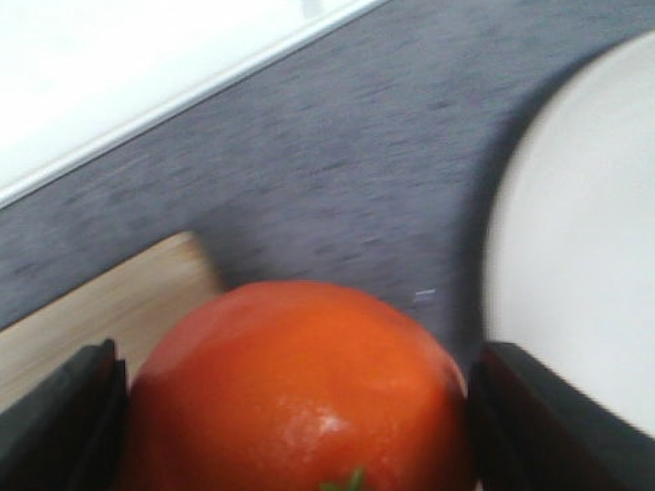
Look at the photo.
Along the camera's viewing axis, the point at (166, 236) is 21.6 centimetres out.
In the depth comparison of the point at (264, 272) and the point at (80, 396), the closer one is the point at (80, 396).
The photo places the point at (314, 472) at a depth of 9.3 centimetres.
